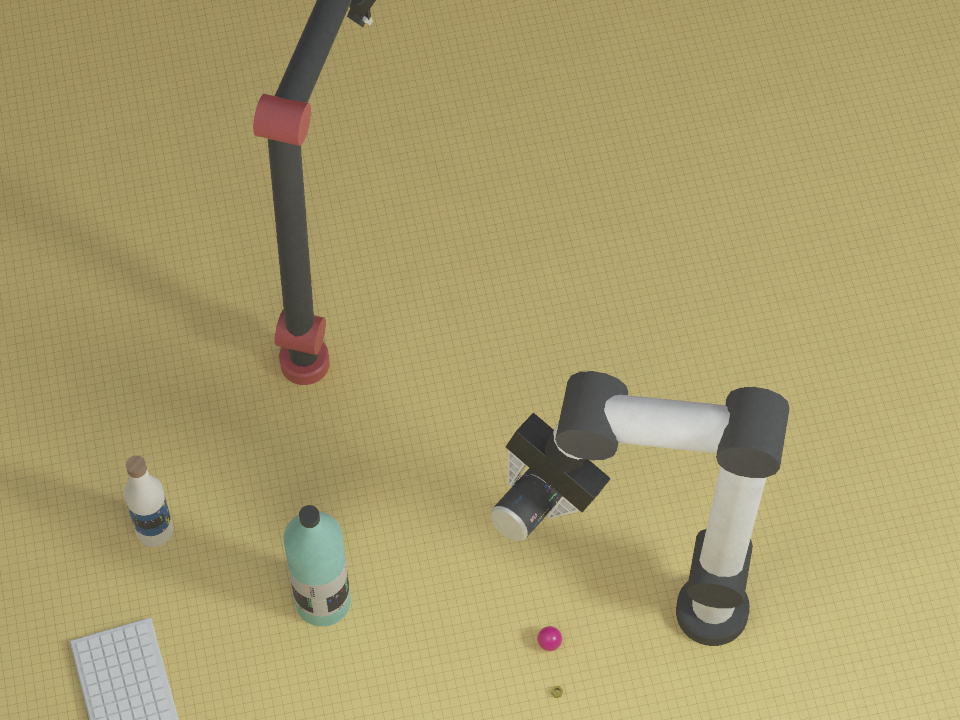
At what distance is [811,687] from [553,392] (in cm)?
64.9

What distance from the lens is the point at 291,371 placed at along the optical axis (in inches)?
159.98

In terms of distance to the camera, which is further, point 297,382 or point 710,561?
point 297,382

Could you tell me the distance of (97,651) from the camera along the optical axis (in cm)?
384.3

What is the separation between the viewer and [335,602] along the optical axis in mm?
3816

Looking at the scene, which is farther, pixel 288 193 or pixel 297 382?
pixel 297 382

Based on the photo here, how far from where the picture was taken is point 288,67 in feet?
11.83

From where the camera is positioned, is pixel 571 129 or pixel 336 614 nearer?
pixel 336 614

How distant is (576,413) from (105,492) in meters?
0.96

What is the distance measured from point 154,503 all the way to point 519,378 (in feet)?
2.14

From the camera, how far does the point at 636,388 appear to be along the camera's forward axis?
13.388ft

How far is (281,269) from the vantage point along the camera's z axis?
385.1 centimetres

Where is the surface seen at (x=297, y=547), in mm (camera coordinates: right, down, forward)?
(-270, 277, 3667)

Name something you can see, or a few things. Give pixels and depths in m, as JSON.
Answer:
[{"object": "ball", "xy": [549, 638], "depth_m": 3.824}, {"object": "bottle", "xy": [317, 567], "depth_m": 3.687}]

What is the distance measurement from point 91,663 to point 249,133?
3.346 feet

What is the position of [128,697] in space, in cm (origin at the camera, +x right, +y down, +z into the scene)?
(-53.9, 51.8, 380.8)

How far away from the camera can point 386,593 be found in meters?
3.90

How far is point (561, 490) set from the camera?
3.55 meters
